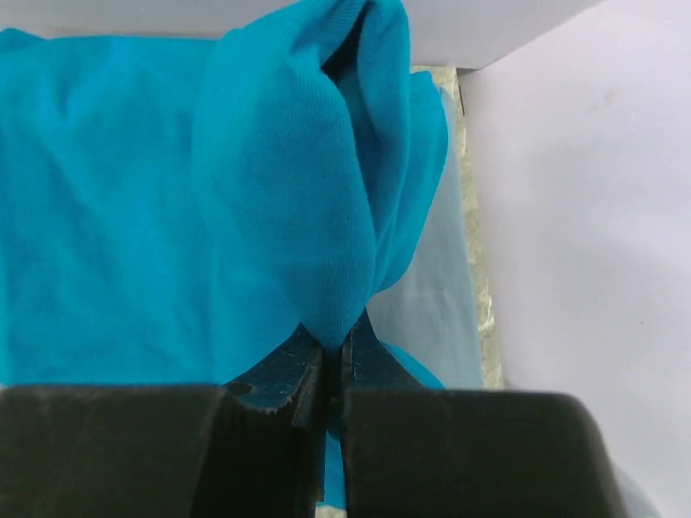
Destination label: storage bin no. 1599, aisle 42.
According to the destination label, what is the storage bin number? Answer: The storage bin number is 1599.
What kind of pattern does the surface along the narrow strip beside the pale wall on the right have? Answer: Speckled or mottled
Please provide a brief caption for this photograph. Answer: Gripper pinching bright blue fabric
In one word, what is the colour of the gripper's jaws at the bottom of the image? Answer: Black
Judging from the image, how far is the point at 647,200 from the point at 432,308? Answer: 6.3 inches
